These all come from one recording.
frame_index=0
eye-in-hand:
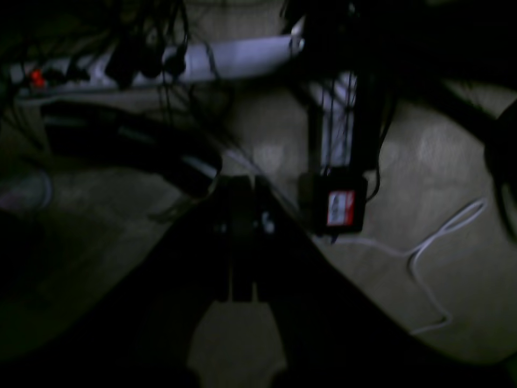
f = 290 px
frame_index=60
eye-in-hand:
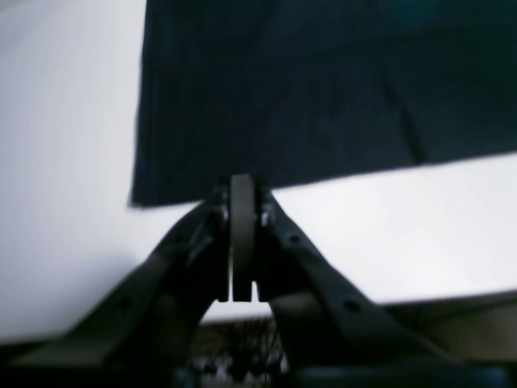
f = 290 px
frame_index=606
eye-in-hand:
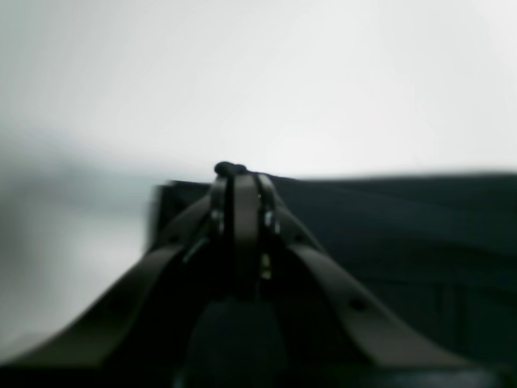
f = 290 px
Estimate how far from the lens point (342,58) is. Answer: approximately 27.9 cm
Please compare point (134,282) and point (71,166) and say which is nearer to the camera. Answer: point (134,282)
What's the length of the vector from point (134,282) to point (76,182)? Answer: approximately 19.4 cm
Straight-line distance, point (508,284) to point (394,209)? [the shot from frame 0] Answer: approximately 29.3 cm
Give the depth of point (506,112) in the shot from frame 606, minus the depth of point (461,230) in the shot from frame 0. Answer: -24.6 cm
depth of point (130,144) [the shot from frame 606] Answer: approximately 23.2 cm
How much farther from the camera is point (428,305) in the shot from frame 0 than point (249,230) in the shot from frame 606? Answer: 50.2 cm
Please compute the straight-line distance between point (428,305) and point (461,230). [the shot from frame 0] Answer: approximately 16.9 cm
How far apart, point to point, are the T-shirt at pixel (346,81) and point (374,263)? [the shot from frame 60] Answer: approximately 16.0 cm
